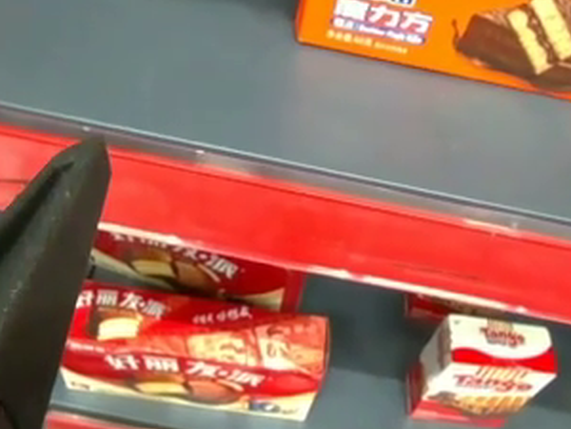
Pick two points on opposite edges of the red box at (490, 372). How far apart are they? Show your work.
Physical span ≈ 12.1 cm
Endpoints: (417, 364), (551, 380)
Span in pixels = √((551 - 417)² + (380 - 364)²) = 135 px
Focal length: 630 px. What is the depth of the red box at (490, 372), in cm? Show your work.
Distance from the camera = focal length · physical span / span in pixels = 630 · 12.1 / 135 = 56.5 cm
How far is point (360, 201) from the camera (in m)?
0.269
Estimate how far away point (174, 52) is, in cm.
30.4
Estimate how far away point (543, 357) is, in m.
0.547
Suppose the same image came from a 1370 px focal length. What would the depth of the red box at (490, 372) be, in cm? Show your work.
Distance from the camera = focal length · physical span / span in pixels = 1370 · 12.1 / 135 = 122.8 cm
